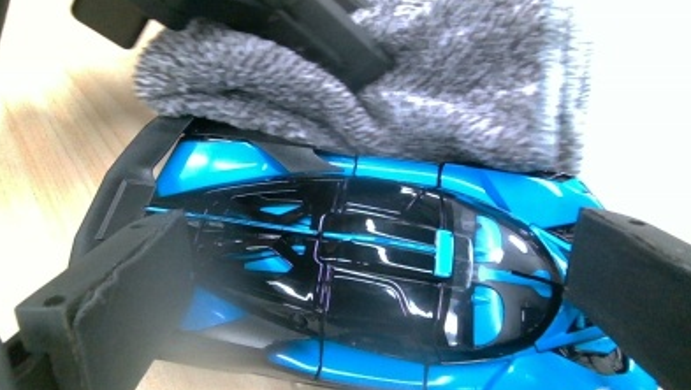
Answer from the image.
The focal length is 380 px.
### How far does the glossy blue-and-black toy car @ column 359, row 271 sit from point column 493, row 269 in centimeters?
The estimated distance from the glossy blue-and-black toy car @ column 359, row 271 to point column 493, row 269 is 3.5 cm.

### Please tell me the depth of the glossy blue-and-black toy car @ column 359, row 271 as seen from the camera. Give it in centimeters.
Measured from the camera, the glossy blue-and-black toy car @ column 359, row 271 is 8.8 cm away.

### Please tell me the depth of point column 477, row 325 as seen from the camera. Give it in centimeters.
As far as I can tell, point column 477, row 325 is 9.1 cm from the camera.

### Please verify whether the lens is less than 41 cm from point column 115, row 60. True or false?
true

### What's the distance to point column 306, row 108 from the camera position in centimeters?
From the lens, point column 306, row 108 is about 11.3 cm away.

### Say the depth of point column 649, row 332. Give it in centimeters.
From the viewpoint of this photo, point column 649, row 332 is 6.4 cm away.

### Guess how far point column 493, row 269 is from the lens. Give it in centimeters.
The distance between the lens and point column 493, row 269 is 9.7 cm.

